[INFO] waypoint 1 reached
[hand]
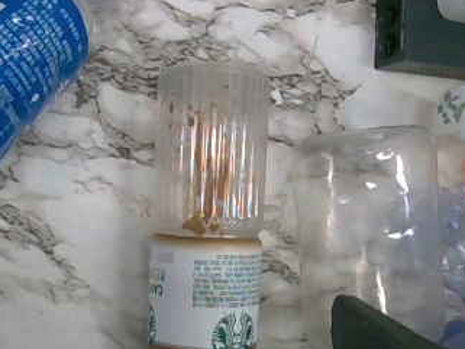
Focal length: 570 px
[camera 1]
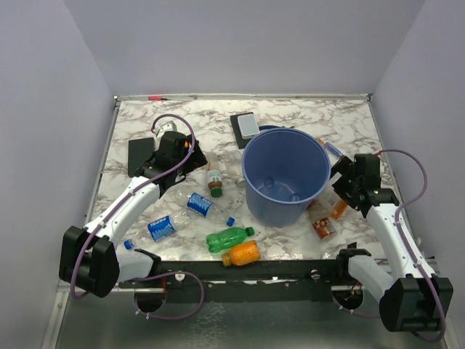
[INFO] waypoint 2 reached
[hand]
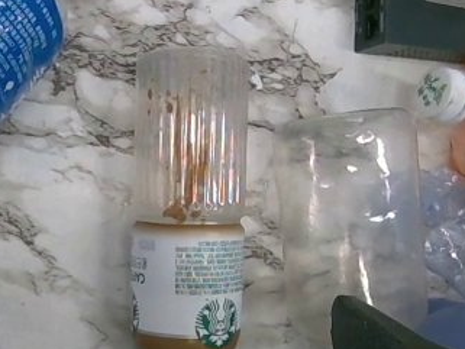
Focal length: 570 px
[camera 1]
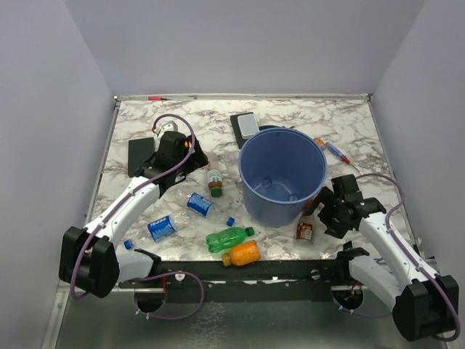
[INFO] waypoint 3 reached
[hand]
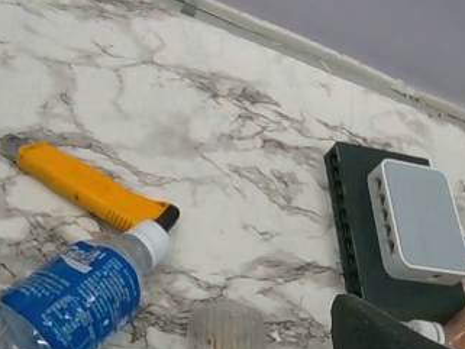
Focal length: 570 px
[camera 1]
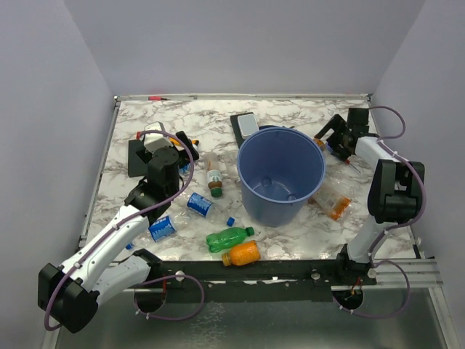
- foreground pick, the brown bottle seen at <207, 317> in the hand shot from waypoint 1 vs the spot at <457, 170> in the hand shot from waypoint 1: the brown bottle seen at <207, 317> in the hand shot from waypoint 1
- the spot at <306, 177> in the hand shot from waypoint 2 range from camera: 0.295 m
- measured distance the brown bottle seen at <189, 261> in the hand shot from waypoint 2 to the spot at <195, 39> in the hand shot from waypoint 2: 0.123 m
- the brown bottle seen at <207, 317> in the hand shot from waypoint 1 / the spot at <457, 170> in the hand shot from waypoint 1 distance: 0.211 m
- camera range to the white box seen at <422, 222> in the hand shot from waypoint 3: 0.478 m
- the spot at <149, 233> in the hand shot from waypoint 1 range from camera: 0.286 m
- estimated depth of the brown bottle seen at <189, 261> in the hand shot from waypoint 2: 0.244 m
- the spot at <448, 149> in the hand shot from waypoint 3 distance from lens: 0.622 m
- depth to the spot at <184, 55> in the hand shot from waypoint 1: 0.299 m
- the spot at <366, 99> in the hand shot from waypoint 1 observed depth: 0.352 m
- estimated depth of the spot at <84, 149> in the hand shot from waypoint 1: 0.272 m
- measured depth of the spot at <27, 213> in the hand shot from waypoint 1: 0.259 m
